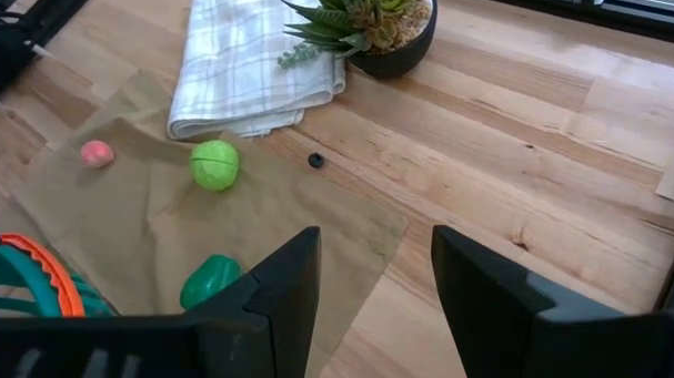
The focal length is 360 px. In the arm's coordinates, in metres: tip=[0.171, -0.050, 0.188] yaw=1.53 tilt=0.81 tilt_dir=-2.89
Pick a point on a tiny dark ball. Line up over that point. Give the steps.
Tiny dark ball: at (315, 160)
Spot straight below the gripper: (433, 298)
Offset right in the picture ~ -0.104 m
Offset up in the picture ~ 0.136 m
Picture right, in the arm's axes = (cos(yaw), sin(yaw)) = (cos(1.53), sin(1.53)) = (0.041, 0.999)
Picture up, in the arm's axes = (-sin(yaw), cos(yaw)) = (-0.999, 0.041)
Move = offset right * picture right + offset up * picture up = -0.104 * (0.041, 0.999) + 0.136 * (-0.999, 0.041) = (-0.140, -0.098) m
Goal = tip + move = (0.171, -0.050) + (-0.140, -0.098) = (0.031, -0.148) m
Length of the move = sqrt((-0.140)**2 + (-0.098)**2) = 0.171 m
Lined up to begin with (within 0.02 m)? 0.171 >= 0.02, so no
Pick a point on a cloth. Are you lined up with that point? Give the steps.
Cloth: at (244, 96)
Spot straight below the gripper: (433, 298)
Offset right in the picture ~ -0.182 m
Offset up in the picture ~ 0.215 m
Picture right, in the arm's axes = (cos(yaw), sin(yaw)) = (cos(1.53), sin(1.53)) = (0.041, 0.999)
Picture up, in the arm's axes = (-sin(yaw), cos(yaw)) = (-0.999, 0.041)
Move = offset right * picture right + offset up * picture up = -0.182 * (0.041, 0.999) + 0.215 * (-0.999, 0.041) = (-0.222, -0.173) m
Goal = tip + move = (0.171, -0.050) + (-0.222, -0.173) = (-0.051, -0.223) m
Length of the move = sqrt((-0.222)**2 + (-0.173)**2) = 0.281 m
Lined up (within 0.02 m)? 0.281 >= 0.02, so no
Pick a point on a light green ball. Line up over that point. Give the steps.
Light green ball: at (214, 155)
Spot straight below the gripper: (433, 298)
Offset right in the picture ~ -0.198 m
Offset up in the picture ~ 0.137 m
Picture right, in the arm's axes = (cos(yaw), sin(yaw)) = (cos(1.53), sin(1.53)) = (0.041, 0.999)
Picture up, in the arm's axes = (-sin(yaw), cos(yaw)) = (-0.999, 0.041)
Move = offset right * picture right + offset up * picture up = -0.198 * (0.041, 0.999) + 0.137 * (-0.999, 0.041) = (-0.145, -0.192) m
Goal = tip + move = (0.171, -0.050) + (-0.145, -0.192) = (0.026, -0.242) m
Length of the move = sqrt((-0.145)**2 + (-0.192)**2) = 0.241 m
Lined up to begin with (within 0.02 m)? 0.241 >= 0.02, so no
